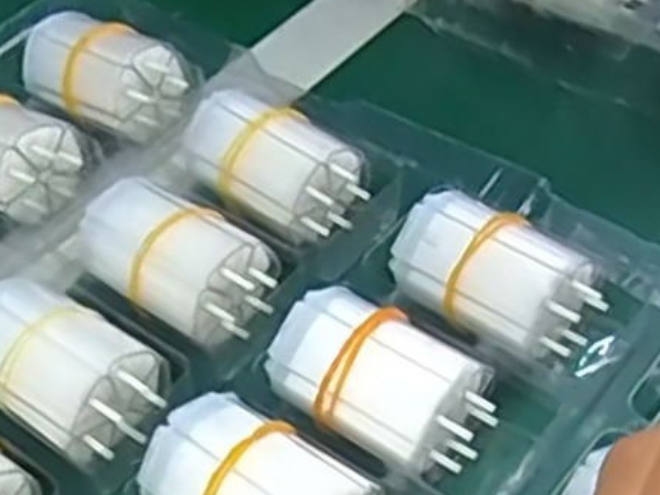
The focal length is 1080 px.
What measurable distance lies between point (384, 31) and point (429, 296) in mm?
176

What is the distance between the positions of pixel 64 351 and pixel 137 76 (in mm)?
126

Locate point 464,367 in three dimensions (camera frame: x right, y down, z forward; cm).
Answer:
(3.9, 3.5, 31.0)

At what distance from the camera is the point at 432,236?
33.6 centimetres

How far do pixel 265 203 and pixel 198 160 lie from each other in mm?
33

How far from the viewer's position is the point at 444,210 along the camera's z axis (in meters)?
0.340

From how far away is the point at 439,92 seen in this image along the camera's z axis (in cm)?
47.6

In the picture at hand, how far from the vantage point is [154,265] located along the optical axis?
0.344 meters

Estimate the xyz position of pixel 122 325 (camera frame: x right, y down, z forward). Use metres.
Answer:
(-0.064, 0.024, 0.340)

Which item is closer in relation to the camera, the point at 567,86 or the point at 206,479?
the point at 206,479

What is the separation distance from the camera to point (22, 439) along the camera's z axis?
1.041ft

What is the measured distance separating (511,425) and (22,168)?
0.631ft

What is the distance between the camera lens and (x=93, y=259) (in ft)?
1.186

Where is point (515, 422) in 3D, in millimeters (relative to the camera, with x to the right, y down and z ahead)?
(57, 53, 324)

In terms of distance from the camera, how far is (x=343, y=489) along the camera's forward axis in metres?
0.284

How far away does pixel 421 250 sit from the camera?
0.337m

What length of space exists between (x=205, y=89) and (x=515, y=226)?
0.146 meters

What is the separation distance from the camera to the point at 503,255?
0.324 meters

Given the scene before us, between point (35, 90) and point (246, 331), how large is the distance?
0.148 meters
